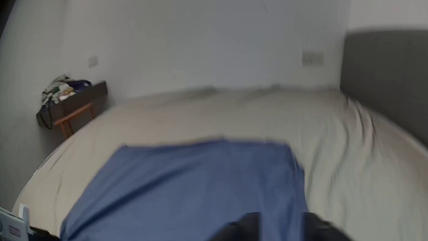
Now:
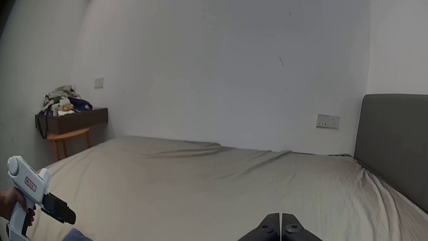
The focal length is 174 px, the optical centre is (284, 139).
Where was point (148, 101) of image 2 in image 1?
[143, 63]
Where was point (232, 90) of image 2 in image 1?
[220, 37]
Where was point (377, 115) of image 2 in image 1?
[356, 48]
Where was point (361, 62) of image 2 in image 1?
[340, 1]
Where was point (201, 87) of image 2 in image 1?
[191, 40]
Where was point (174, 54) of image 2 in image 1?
[162, 15]
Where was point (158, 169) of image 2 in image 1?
[162, 113]
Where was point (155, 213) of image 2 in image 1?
[164, 140]
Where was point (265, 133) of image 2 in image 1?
[254, 72]
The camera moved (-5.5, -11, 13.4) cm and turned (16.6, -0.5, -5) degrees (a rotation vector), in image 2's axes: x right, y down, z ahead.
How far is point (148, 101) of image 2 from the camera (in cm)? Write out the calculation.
In image 1: (143, 63)
Lens distortion: too large to triangulate
Depth ≈ 110.7 cm
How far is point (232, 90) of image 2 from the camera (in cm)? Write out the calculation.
In image 1: (220, 37)
Lens distortion: too large to triangulate
Depth ≈ 116.2 cm
